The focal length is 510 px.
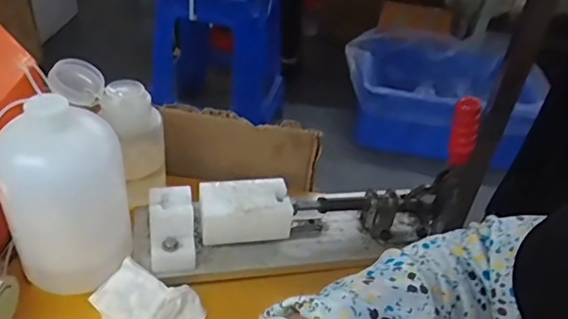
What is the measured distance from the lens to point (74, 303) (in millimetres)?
378

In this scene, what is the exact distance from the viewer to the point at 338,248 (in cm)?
43.1

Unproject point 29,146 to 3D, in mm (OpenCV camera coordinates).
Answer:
(-156, -8, 315)

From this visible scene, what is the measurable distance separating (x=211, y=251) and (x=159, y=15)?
1.27 metres

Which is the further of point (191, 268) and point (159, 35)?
point (159, 35)

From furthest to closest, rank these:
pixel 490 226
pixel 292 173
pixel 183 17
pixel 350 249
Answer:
pixel 183 17, pixel 292 173, pixel 350 249, pixel 490 226

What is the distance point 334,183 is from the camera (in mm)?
1669

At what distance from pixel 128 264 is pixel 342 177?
1336mm

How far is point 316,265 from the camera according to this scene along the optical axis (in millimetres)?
416

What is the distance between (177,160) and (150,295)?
0.17m

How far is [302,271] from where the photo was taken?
1.364 feet

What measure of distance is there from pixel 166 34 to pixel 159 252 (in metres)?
1.31

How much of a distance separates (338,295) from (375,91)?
1383 millimetres

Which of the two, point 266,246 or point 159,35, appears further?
point 159,35

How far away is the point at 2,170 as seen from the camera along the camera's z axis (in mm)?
317

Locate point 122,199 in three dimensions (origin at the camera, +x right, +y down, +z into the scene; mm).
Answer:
(-115, 29, 368)

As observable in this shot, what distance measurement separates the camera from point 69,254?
1.152ft

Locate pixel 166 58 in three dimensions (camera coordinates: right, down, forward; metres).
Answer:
(-0.370, -0.319, 1.624)

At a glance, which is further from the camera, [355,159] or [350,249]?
[355,159]

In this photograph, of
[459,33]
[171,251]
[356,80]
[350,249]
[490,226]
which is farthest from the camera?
[459,33]

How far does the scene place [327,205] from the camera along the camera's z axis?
433 millimetres

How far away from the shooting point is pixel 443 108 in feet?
5.11

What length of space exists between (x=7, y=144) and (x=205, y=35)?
128.0 centimetres
